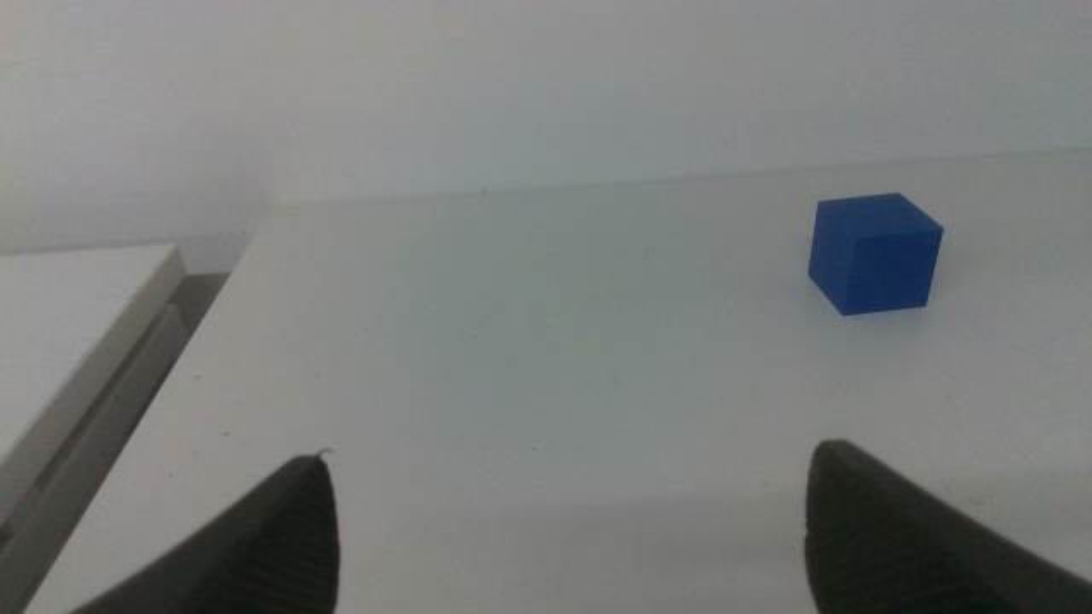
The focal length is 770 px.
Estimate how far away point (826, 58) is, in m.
0.570
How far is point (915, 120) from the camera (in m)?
0.600
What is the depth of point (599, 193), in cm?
59.6
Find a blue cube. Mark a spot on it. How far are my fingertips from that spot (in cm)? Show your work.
Where the fingertips would meet: at (571, 508), depth ≈ 11.9 cm
Blue cube: at (876, 253), depth ≈ 41.6 cm
Forward = object depth - fingertip depth = 41.6 - 11.9 = 29.7 cm
Right of the fingertips ≈ 17.3 cm
Down from the fingertips ≈ -6.0 cm
Distance = √(forward² + right² + down²) = √(29.7² + 17.3² + (-6.0)²) = 34.9 cm
